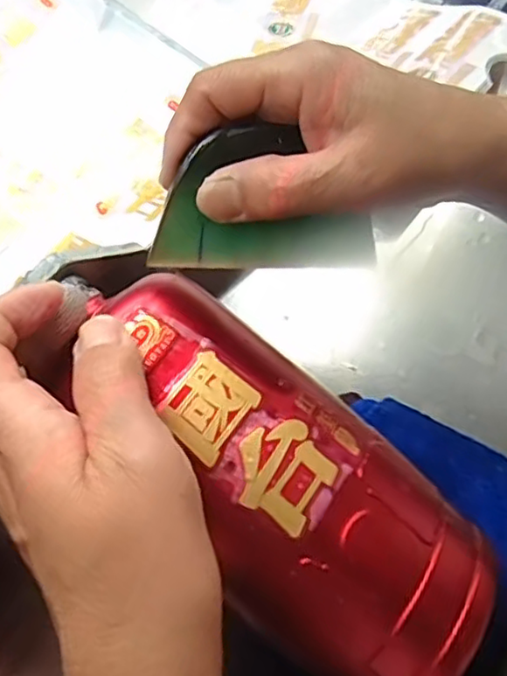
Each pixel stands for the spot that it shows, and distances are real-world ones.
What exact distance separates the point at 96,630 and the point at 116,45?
1.214ft

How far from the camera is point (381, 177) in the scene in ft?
0.686

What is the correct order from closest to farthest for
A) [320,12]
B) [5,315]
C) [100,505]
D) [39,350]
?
[100,505], [5,315], [39,350], [320,12]

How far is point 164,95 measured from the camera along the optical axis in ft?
1.283

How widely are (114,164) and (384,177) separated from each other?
22.2cm

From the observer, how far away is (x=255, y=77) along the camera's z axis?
20.9 centimetres

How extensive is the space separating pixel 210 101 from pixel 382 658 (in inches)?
7.54

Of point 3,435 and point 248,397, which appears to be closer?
point 3,435

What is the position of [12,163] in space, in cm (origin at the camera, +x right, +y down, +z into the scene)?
(-15.7, -11.2, 38.1)

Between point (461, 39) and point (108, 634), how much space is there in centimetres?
43.6

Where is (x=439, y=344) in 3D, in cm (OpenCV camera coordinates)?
(10.6, 0.1, 38.2)

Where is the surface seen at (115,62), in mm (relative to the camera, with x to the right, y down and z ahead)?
(-97, -194, 407)

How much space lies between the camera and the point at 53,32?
423mm

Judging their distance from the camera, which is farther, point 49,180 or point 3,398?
point 49,180

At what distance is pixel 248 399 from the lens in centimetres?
22.7

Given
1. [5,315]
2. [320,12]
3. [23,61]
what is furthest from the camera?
[320,12]

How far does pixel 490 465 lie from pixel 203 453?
147mm

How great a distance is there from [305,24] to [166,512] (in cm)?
42.4

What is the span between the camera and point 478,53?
430 millimetres

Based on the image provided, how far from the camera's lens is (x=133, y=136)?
0.387 m

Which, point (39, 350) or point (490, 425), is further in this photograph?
point (490, 425)

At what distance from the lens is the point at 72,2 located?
0.429 meters

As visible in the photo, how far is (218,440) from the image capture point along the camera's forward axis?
0.725ft
